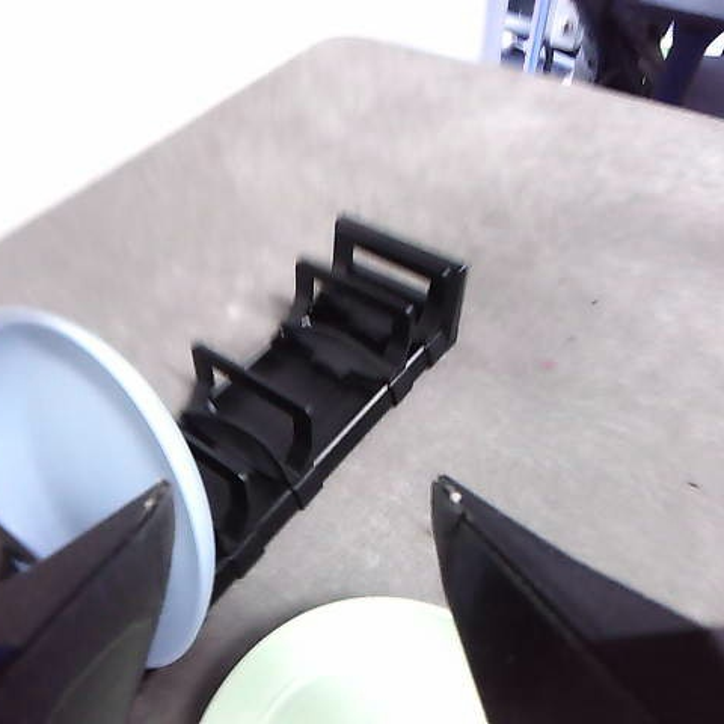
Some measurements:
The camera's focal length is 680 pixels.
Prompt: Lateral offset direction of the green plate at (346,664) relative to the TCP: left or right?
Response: right

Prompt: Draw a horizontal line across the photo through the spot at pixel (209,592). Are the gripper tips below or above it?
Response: above

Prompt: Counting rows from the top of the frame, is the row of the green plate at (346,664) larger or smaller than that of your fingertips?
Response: larger

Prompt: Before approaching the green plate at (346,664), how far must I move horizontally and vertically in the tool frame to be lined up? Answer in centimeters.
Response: 2.3 to the right, 22.5 down

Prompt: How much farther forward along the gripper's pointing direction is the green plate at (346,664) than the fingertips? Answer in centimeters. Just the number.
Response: 19.0

